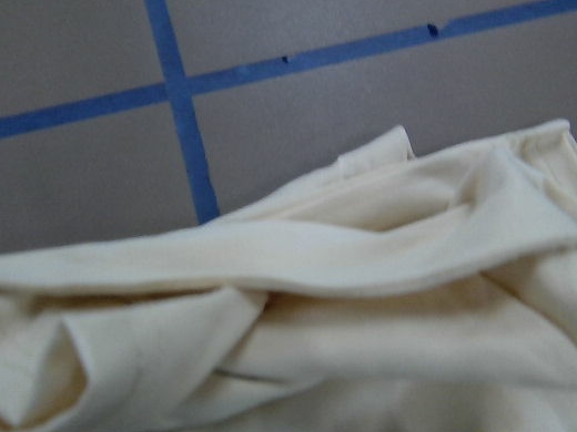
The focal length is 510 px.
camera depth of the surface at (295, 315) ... 6 in
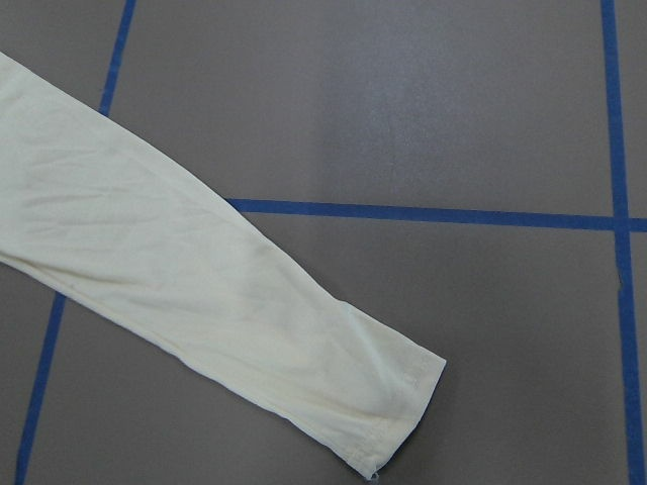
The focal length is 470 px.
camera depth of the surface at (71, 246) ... 14 in
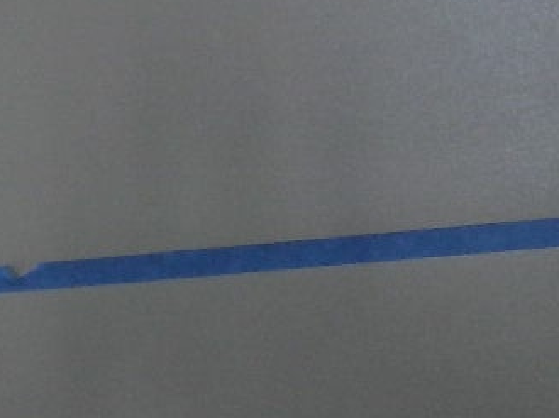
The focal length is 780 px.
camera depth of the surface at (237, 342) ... 11 in
